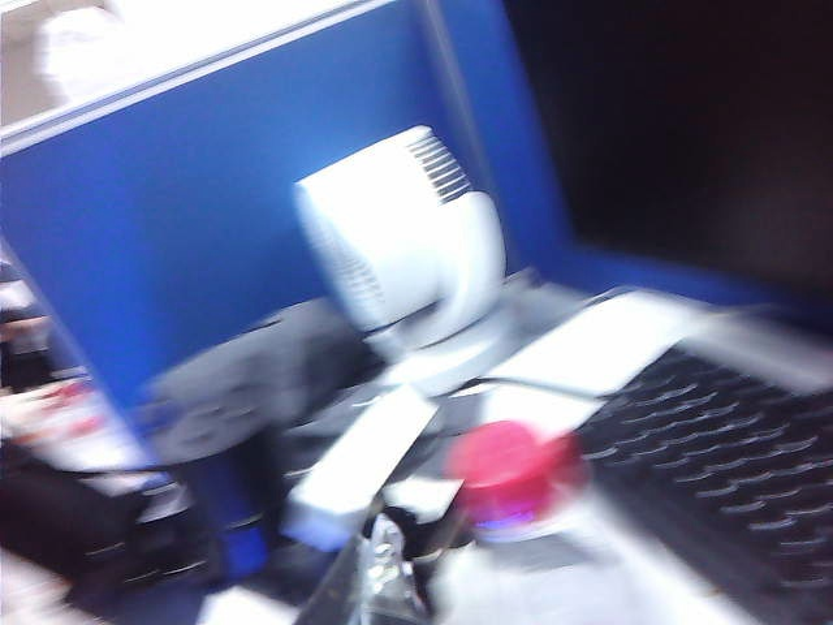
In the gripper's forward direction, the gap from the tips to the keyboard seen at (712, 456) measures 22.0 cm.
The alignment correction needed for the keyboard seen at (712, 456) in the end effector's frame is 19.0 cm to the right and 19.8 cm down.
